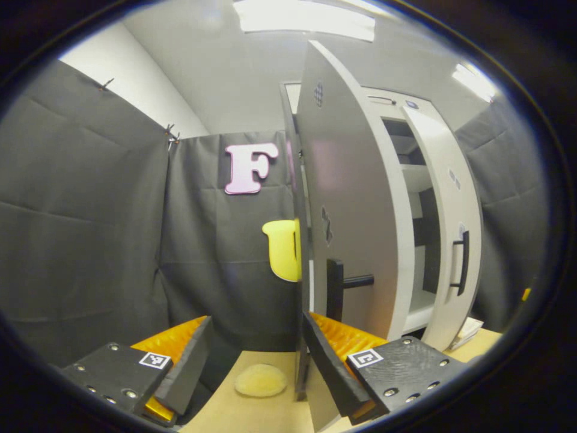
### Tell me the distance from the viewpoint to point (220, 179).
approx. 0.881 m

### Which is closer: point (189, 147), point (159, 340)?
point (159, 340)

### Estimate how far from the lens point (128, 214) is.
approx. 0.581 m

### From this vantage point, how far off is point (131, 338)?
approx. 0.388 m

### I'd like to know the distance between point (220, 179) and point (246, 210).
approx. 0.237 m

